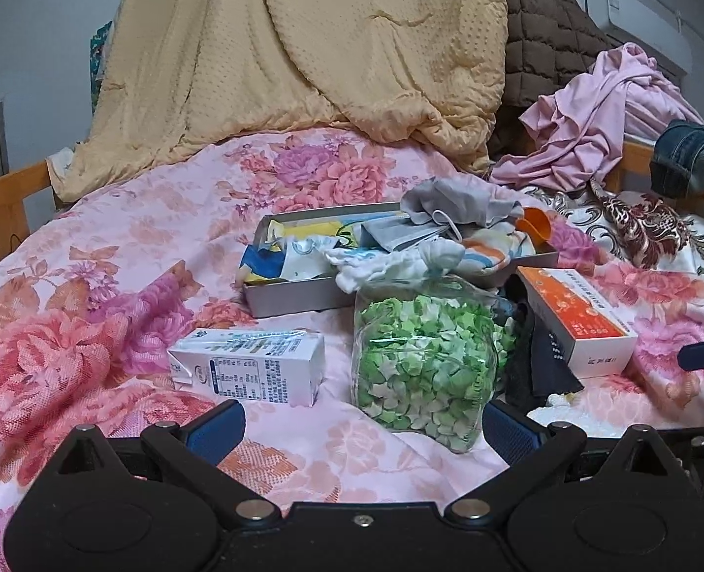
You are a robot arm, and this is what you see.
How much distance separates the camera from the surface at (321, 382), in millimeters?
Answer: Roughly 256 mm from the viewpoint.
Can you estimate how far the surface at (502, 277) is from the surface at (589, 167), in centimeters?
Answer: ~37.2 cm
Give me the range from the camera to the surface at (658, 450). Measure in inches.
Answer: Estimated at 2.4 in.
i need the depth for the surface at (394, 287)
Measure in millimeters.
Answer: Maybe 299 mm.
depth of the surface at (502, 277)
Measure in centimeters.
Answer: Approximately 35.9 cm.
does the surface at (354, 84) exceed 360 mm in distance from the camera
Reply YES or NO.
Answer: YES.
